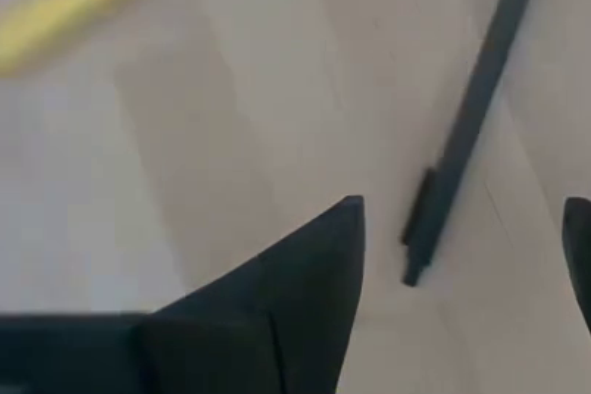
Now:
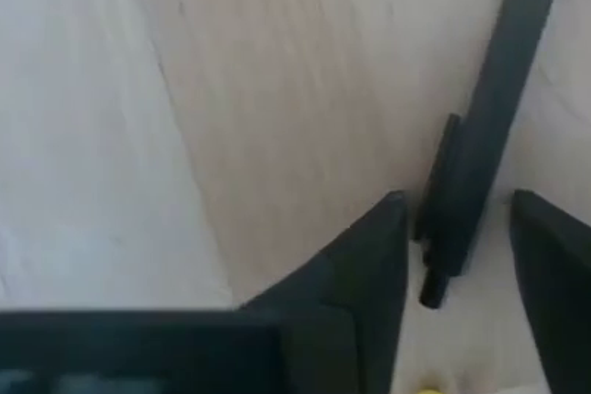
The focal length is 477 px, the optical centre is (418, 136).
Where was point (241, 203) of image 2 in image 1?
[187, 236]
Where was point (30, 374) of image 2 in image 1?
on the gripper
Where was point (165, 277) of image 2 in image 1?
[149, 283]
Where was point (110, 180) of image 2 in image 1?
[118, 230]
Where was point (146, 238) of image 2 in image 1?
[138, 262]
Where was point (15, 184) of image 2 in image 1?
[68, 239]
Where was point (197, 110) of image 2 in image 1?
[162, 188]
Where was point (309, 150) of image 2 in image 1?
[220, 203]
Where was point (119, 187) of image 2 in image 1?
[123, 234]
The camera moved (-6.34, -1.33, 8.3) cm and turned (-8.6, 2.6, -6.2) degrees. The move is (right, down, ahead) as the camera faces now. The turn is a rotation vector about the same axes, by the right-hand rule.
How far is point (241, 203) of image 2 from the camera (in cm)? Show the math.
In image 1: (187, 236)
Lens distortion: small
Without the rotation = (187, 236) rotated by (8.6, -2.6, 6.2) degrees = (158, 138)
Shift in x = 158 − 241 = -83 px
Pixels from centre = 158 − 418 = -260 px
Depth = (focal length × move right − pixels from centre × move ahead) ÷ shift = (477 × (-6.34) − (-260) × 8.3) ÷ (-83) = (-3024.18 − (-2158)) ÷ (-83) = -866.18 ÷ (-83) = 10.4 cm
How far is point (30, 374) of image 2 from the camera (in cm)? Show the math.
In image 1: it moves with the camera, so can't triangulate
Estimated depth ≈ 3.5 cm
